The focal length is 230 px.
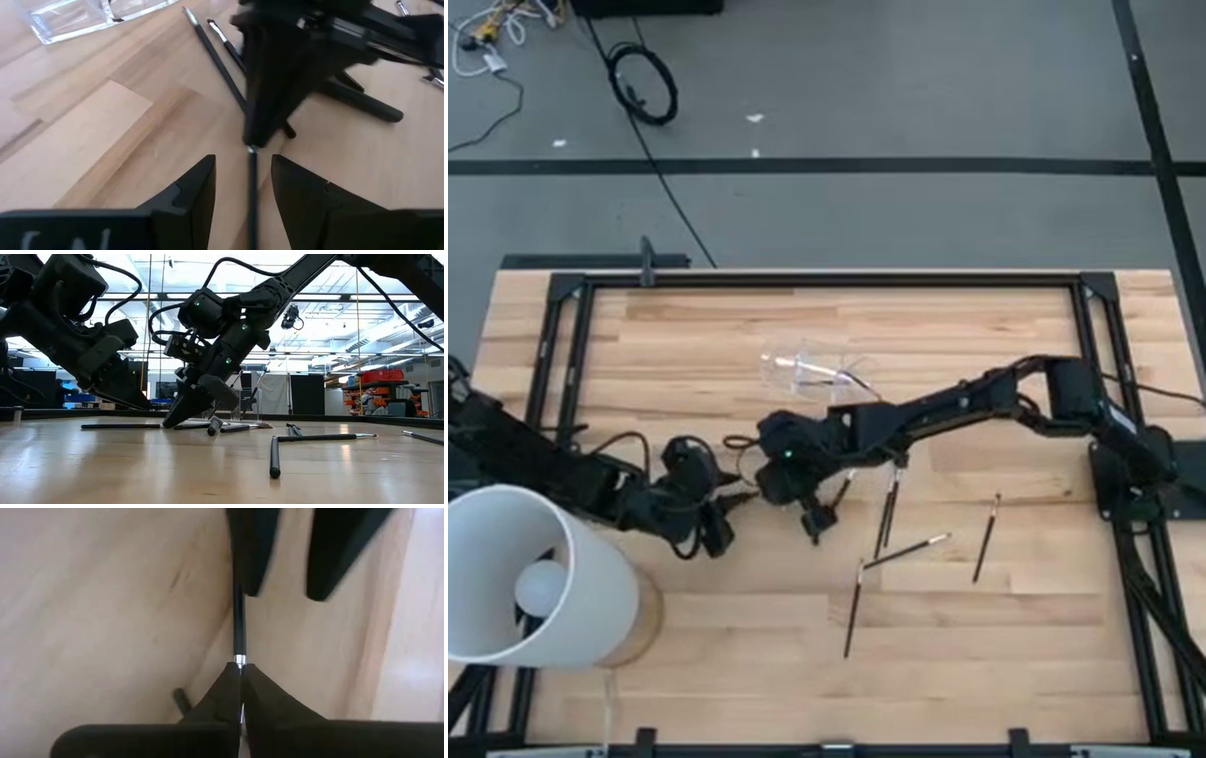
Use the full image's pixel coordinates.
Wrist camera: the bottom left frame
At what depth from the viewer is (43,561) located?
0.081 m

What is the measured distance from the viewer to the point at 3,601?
0.075 meters

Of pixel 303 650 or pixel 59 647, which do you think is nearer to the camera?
pixel 59 647

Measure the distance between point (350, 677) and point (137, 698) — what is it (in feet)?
0.284

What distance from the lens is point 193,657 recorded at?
0.284 feet

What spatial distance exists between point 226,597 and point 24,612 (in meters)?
0.071

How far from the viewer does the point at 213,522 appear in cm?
10.0

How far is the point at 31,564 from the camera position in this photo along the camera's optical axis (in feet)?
0.262

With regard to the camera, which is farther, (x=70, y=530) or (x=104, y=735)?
(x=70, y=530)

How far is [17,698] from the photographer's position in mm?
71

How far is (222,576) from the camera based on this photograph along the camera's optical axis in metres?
0.096

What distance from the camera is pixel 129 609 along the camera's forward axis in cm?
8.4

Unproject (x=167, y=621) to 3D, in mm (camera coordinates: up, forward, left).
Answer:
(4, 87, 20)

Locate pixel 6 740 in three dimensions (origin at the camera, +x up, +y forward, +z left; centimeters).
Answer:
(-3.2, 6.8, 6.4)

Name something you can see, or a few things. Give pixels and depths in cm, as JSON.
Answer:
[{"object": "silvery ferrule", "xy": [239, 658], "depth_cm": 9.1}]

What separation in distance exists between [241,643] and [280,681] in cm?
2.2

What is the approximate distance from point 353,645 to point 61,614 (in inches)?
4.58
